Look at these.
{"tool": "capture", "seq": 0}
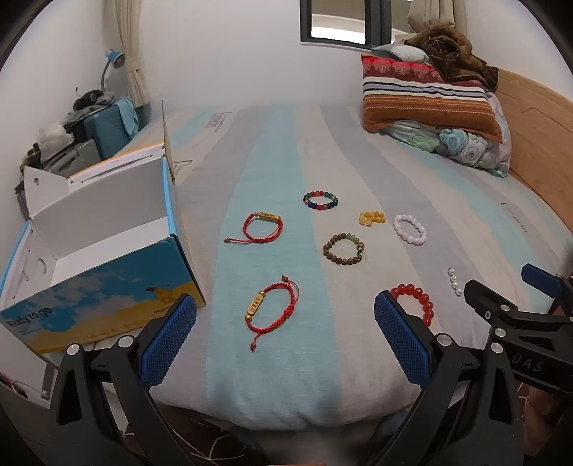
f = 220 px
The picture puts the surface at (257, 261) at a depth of 12.1 inches.
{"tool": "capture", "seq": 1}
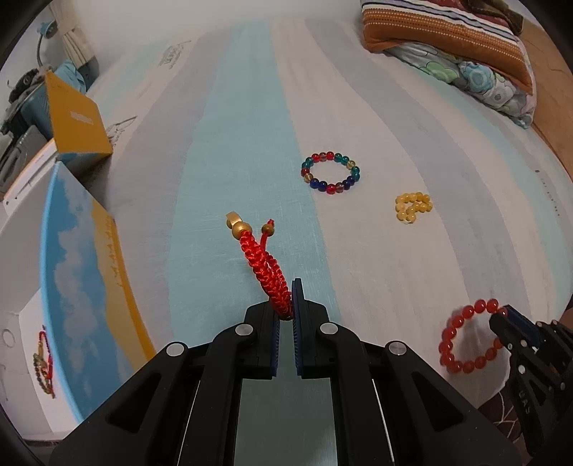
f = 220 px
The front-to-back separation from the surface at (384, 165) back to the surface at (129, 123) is 3.9 inches.
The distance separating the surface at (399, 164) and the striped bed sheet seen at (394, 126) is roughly 3.9 inches.
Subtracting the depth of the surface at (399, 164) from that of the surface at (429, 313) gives -3.1 inches.
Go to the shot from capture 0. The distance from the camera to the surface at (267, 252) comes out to 12.5 inches.
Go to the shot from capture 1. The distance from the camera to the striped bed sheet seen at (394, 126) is 11.5 inches.
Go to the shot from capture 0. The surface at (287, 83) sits 41.1 inches from the camera.
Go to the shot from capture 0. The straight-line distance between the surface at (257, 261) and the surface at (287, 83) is 46.0 inches.
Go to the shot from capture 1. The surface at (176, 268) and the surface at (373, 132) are 12.1 inches apart.
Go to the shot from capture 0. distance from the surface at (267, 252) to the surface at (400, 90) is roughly 36.5 inches
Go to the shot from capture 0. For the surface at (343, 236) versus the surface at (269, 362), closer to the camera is the surface at (269, 362).
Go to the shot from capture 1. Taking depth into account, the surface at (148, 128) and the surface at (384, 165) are 15.7 inches apart.
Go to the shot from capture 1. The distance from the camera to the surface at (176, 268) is 7.5 inches.
